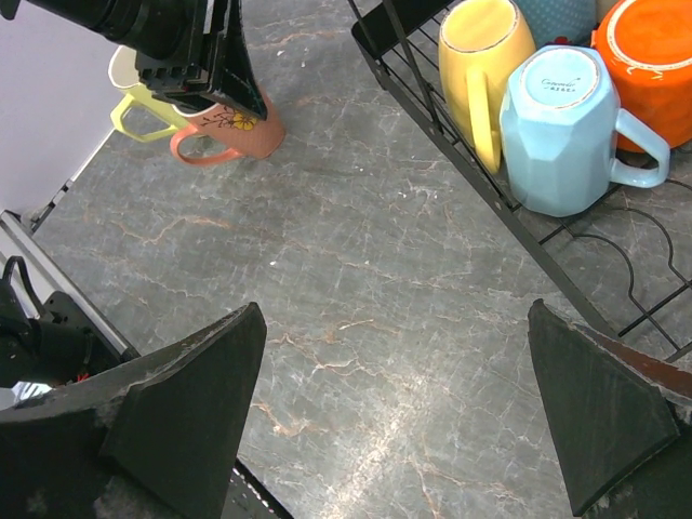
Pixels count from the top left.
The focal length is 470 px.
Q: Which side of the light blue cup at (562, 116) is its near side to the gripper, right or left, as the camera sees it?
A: left
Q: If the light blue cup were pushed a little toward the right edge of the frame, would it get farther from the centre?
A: yes
